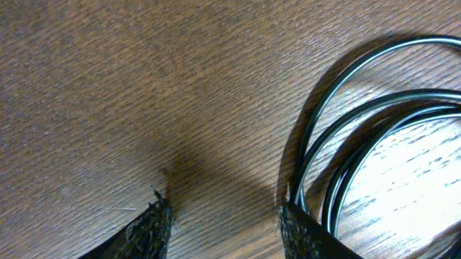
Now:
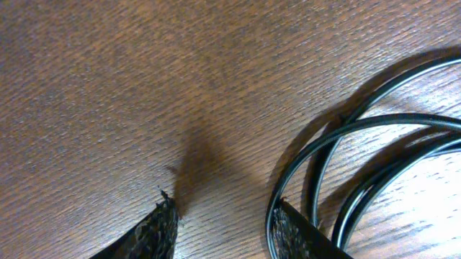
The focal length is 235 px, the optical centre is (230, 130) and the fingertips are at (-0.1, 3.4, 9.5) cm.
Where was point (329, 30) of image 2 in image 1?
[268, 20]
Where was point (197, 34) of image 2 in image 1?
[145, 23]
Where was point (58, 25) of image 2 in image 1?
out of view
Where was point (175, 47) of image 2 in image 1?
[124, 35]
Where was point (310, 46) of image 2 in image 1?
[252, 34]
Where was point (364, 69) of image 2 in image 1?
[301, 54]
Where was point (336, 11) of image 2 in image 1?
[272, 2]
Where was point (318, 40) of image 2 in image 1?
[258, 29]
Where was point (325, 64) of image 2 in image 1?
[267, 50]
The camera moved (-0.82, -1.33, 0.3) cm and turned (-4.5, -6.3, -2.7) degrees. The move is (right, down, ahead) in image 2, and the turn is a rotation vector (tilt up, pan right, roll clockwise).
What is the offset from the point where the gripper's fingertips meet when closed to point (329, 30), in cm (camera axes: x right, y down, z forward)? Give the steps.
In image 1: (268, 20)
Lens distortion: small
Without the rotation = (268, 20) rotated by (4.5, 6.3, 2.7) degrees = (303, -4)
Disparity in y = -4 - 30 = -34 px
Pixels from centre = -4 - 130 = -134 px
Depth = (focal length * move down - pixels from centre * move ahead) / disparity = (235 * (-1.33) - (-134) * 0.3) / (-34) = (-312.55 - (-40.2)) / (-34) = -272.35 / (-34) = 8.0 cm
Right of the camera = (x - centre x) * depth / focal length = (329 - 230) * 8.0 / 235 = 3.4 cm
Down from the camera = (y - centre y) * depth / focal length = (30 - 130) * 8.0 / 235 = -3.4 cm
From the fingertips = (right, down, depth) - fingertips = (3.4, -3.4, 8.0) - (-0.1, 3.4, 9.5) = (3.5, -6.8, -1.5) cm
Between the fingers? no
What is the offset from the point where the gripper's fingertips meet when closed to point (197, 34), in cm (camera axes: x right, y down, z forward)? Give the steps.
In image 1: (145, 23)
Lens distortion: small
Without the rotation = (145, 23) rotated by (4.5, 6.3, 2.7) degrees = (176, 0)
Disparity in y = 0 - 34 = -34 px
Pixels from centre = 0 - 130 = -130 px
Depth = (focal length * move down - pixels from centre * move ahead) / disparity = (235 * (-1.33) - (-130) * 0.3) / (-34) = (-312.55 - (-39)) / (-34) = -273.55 / (-34) = 8.0 cm
Right of the camera = (x - centre x) * depth / focal length = (197 - 230) * 8.0 / 235 = -1.1 cm
Down from the camera = (y - centre y) * depth / focal length = (34 - 130) * 8.0 / 235 = -3.3 cm
From the fingertips = (right, down, depth) - fingertips = (-1.1, -3.3, 8.0) - (-0.1, 3.4, 9.5) = (-1.0, -6.7, -1.5) cm
Between the fingers? no
